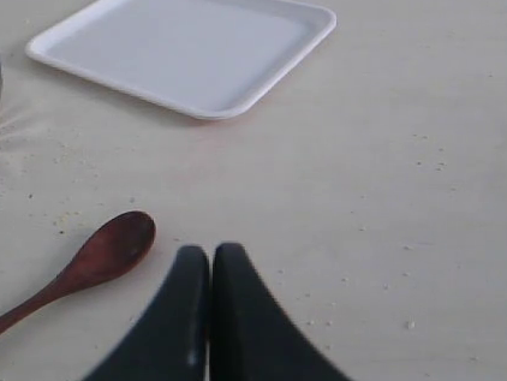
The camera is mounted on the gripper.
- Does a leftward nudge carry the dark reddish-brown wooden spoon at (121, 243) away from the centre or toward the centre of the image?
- Away from the centre
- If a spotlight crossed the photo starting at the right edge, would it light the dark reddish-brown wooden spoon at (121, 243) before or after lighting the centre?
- After
